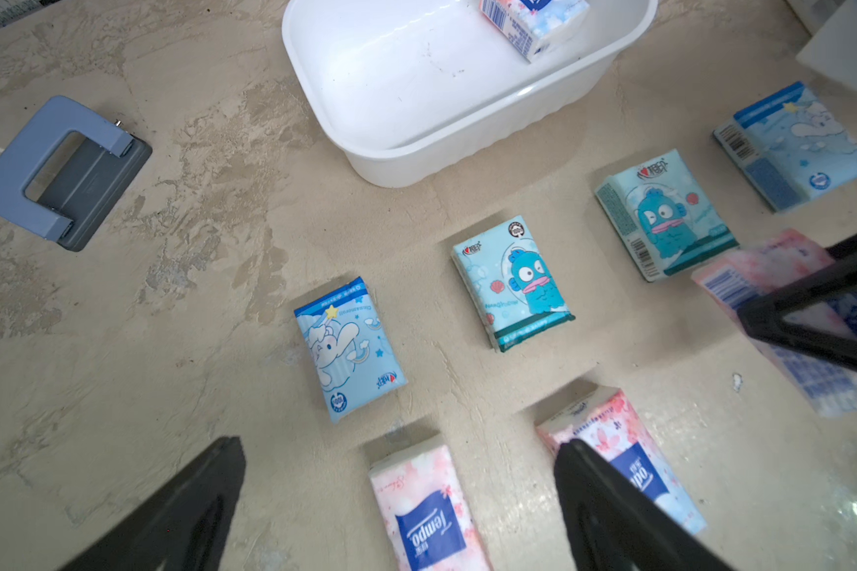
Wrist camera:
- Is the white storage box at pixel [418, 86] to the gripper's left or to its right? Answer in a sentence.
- To center on the white storage box at pixel [418, 86], the arm must translate right.
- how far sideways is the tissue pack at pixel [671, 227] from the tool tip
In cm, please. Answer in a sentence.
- Measured left/right from the fingertips, the tissue pack at pixel [671, 227] sits 17.3 centimetres right.
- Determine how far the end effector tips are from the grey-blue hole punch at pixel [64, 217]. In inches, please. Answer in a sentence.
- Right now, the grey-blue hole punch at pixel [64, 217] is 12.7 inches from the gripper tips.
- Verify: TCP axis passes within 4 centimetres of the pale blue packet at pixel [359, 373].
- No.
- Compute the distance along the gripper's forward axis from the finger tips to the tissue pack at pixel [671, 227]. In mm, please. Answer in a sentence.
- Ignoring sideways offset, the tissue pack at pixel [671, 227] is ahead of the fingertips along the approach axis by 137 millimetres.
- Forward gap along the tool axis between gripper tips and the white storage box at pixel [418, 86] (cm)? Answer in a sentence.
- Along the gripper's pointing direction, the white storage box at pixel [418, 86] lies ahead of the fingertips by 25.6 centimetres.
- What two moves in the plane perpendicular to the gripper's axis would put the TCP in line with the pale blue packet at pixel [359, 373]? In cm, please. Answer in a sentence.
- The in-plane displacement from the gripper axis to the pale blue packet at pixel [359, 373] amounts to 2.6 centimetres left and 6.0 centimetres down.
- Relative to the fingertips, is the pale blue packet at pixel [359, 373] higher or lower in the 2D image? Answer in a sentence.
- The pale blue packet at pixel [359, 373] is higher in the 2D image.
